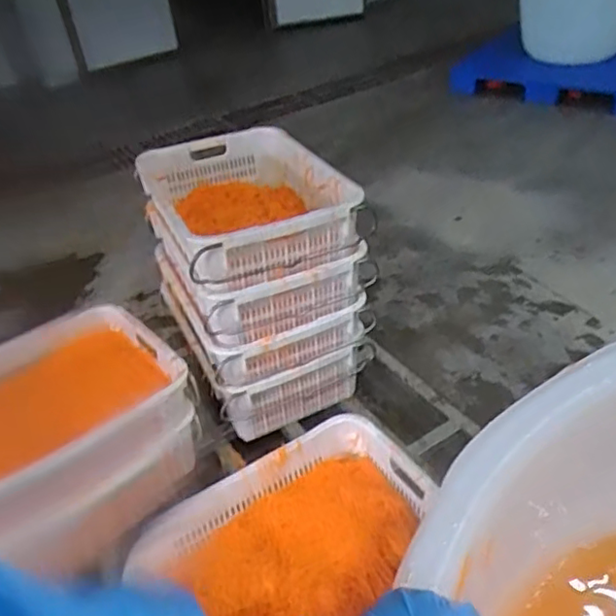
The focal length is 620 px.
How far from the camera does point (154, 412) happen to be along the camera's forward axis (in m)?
1.483

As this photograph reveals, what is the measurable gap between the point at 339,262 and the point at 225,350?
13.41 inches

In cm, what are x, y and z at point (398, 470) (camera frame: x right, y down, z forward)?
(20.5, 36.7, 140.9)

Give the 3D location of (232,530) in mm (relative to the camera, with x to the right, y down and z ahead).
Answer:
(-159, 470, 1322)

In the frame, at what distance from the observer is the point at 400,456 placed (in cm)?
141.4

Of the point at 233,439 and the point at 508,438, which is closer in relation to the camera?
the point at 508,438

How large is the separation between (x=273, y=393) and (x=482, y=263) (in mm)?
1392

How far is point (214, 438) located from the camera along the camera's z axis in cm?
171.6

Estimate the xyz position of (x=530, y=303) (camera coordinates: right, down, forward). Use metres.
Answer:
(0.842, -0.017, 2.368)

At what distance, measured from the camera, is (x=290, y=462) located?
1.404 m

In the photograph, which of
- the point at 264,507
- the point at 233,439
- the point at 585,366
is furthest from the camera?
the point at 233,439

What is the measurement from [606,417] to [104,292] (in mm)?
2451

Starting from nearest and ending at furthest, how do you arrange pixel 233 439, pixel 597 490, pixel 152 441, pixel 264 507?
pixel 597 490, pixel 264 507, pixel 152 441, pixel 233 439

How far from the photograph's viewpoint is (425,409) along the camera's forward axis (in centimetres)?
197.2

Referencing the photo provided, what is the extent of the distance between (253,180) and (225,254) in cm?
62.3

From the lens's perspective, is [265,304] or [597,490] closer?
[597,490]

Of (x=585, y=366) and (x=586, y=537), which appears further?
(x=586, y=537)

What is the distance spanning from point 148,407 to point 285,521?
0.394 metres

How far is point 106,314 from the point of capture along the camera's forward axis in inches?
66.52

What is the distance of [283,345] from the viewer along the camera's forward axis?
155.7 cm

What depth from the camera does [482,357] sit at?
2129 mm

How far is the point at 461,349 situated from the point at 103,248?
1.575 m

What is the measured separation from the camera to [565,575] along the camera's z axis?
761 millimetres
